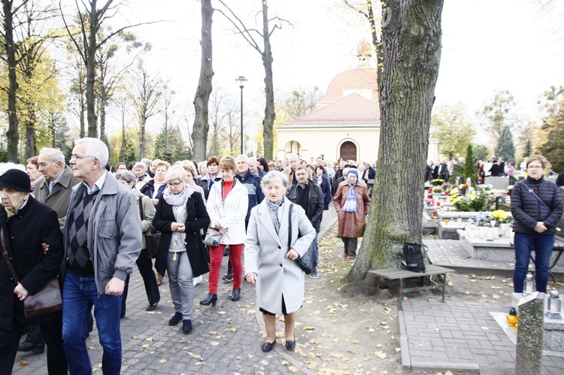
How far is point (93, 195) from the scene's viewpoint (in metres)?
3.36

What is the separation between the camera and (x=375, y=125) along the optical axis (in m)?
41.5

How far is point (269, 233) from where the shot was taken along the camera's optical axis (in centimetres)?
434

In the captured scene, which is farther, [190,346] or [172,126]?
[172,126]

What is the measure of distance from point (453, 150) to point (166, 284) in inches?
2192

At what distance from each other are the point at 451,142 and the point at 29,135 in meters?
49.9

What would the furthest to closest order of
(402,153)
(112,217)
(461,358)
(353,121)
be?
(353,121)
(402,153)
(461,358)
(112,217)

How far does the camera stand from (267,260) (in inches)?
172

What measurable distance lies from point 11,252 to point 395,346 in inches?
157

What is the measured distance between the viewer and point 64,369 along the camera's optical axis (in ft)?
11.7

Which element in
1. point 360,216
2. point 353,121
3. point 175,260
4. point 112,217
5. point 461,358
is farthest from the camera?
point 353,121

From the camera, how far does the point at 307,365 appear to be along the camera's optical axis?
4324mm

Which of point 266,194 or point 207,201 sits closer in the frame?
point 266,194

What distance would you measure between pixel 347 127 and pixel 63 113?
87.4ft

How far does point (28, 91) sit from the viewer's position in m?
22.2

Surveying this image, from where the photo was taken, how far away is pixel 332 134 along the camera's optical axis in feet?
142

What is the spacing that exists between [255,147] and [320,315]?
67344mm

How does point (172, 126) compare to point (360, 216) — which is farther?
point (172, 126)

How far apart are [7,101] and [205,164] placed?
18.7 m

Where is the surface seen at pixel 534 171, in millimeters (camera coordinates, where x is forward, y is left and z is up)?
(5562, -3402, 213)

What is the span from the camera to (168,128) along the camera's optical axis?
156ft

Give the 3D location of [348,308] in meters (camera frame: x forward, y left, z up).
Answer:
(5.92, -0.96, -1.74)

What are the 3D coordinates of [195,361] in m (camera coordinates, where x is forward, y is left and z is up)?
(4.29, 0.90, -1.81)
